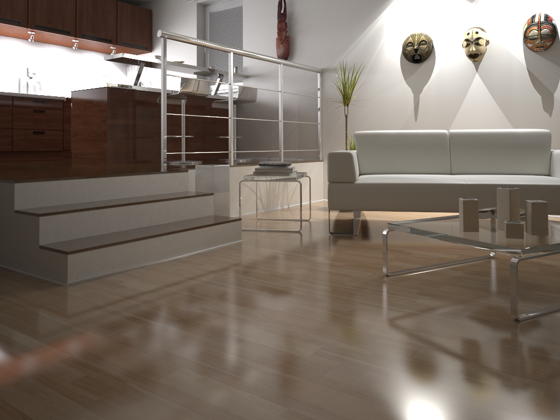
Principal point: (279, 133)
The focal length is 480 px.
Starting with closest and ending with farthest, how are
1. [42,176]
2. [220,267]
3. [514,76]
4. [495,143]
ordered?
[220,267]
[42,176]
[495,143]
[514,76]

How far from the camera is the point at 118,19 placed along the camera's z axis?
22.2 ft

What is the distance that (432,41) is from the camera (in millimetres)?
4726

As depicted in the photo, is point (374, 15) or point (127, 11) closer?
point (374, 15)

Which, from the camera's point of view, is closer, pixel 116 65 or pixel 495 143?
pixel 495 143

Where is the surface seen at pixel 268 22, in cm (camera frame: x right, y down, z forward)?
(-14, -138, 593)

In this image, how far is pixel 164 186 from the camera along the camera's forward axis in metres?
3.25

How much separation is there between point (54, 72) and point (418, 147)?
520cm

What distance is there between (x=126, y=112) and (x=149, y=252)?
8.49 ft

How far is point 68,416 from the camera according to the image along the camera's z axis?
1108 millimetres

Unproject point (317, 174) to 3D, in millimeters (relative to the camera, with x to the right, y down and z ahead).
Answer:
(417, 455, 5335)

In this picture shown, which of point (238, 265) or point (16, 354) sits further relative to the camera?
point (238, 265)

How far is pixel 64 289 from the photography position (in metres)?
2.10

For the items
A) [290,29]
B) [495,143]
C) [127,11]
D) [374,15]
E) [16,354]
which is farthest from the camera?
[127,11]

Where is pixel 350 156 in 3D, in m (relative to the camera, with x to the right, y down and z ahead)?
(0.47, 0.15, 3.19)

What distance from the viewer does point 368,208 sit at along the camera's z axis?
10.3 feet

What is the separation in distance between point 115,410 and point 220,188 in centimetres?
248

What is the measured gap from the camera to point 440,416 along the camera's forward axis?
3.61ft

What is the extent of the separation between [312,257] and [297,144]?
9.95 ft

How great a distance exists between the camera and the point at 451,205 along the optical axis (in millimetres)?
3054

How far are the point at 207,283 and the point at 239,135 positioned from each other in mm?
4061

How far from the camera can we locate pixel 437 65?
470 cm

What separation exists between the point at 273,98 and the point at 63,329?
4.42 m
